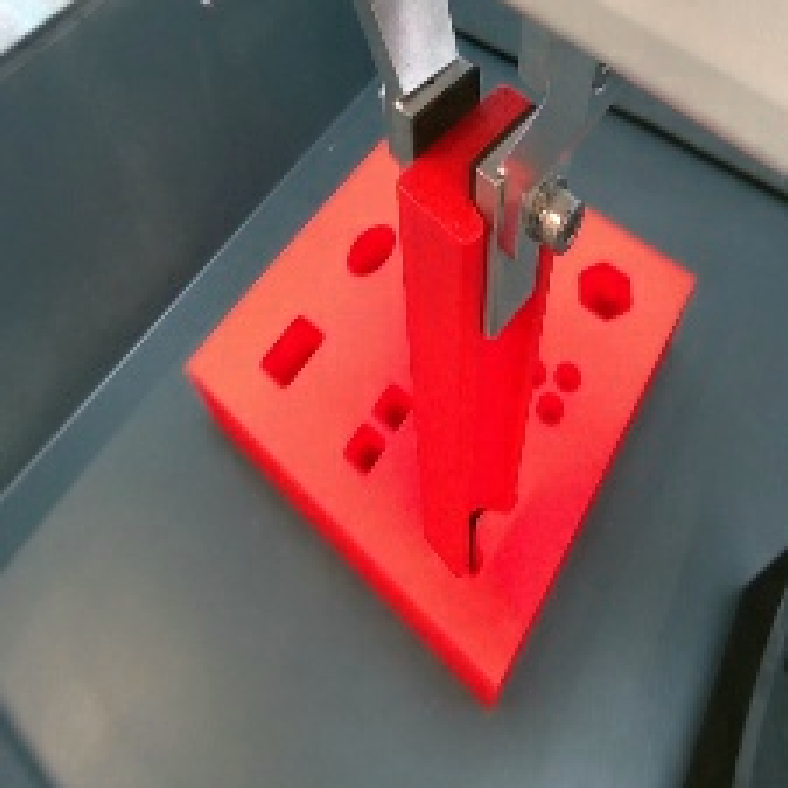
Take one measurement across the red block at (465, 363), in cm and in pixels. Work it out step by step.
Physical span ~ 22.4 cm
Edges: (320, 213), (590, 492)
Span in the image = sqrt((590 - 320)**2 + (492 - 213)**2) = 388 px
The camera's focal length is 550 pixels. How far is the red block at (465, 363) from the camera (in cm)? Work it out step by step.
Distance = focal length * physical span / span in the image = 550 * 22.4 / 388 = 31.8 cm
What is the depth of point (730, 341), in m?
0.382
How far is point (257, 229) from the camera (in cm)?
44.0
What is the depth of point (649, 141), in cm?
46.8
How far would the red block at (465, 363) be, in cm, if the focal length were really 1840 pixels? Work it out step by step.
Distance = focal length * physical span / span in the image = 1840 * 22.4 / 388 = 106.2 cm
